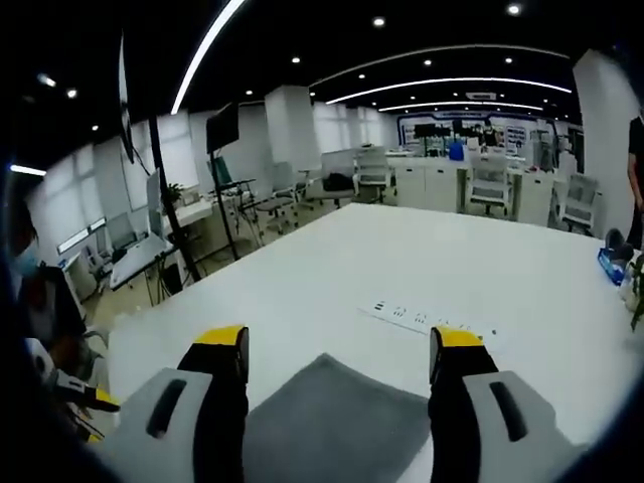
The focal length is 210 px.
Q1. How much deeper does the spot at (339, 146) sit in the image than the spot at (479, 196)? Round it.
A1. approx. 12ft

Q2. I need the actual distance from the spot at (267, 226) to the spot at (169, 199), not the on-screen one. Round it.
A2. approx. 8ft

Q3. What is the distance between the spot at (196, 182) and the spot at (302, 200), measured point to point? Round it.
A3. approx. 8ft

